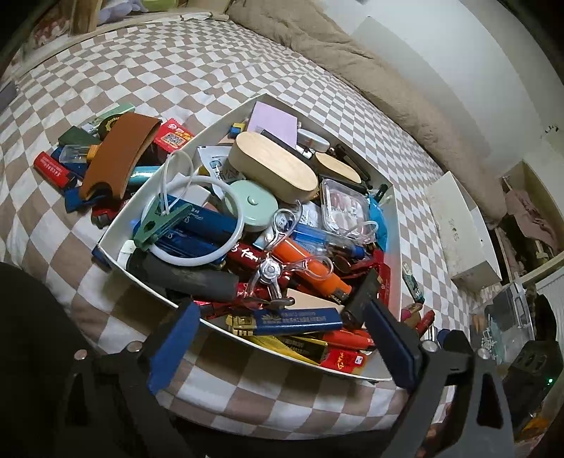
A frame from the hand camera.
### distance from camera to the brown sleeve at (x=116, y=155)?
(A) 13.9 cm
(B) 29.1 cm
A

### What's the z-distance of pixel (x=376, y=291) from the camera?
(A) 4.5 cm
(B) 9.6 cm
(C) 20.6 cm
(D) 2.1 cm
C

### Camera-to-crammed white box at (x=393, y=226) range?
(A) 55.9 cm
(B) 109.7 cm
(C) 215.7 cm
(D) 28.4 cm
D

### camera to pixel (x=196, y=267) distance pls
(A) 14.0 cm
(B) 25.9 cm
A

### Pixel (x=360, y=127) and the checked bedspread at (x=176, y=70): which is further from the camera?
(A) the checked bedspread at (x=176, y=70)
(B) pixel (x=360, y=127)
B

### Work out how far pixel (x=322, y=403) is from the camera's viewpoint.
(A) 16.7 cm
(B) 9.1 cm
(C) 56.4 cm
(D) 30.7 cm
A

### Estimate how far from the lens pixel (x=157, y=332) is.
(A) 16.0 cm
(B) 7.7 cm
B

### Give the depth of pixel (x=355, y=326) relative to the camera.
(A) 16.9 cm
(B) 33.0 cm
A

